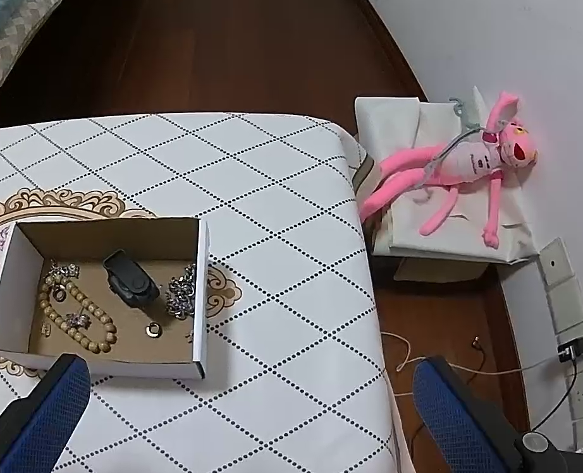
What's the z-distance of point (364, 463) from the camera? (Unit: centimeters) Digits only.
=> 29.1
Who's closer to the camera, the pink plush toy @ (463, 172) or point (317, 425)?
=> point (317, 425)
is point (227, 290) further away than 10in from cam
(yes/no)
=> Yes.
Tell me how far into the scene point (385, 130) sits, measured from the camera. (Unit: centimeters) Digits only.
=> 85.4
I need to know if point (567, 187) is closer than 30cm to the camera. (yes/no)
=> No.
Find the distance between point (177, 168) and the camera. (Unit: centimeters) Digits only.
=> 42.2
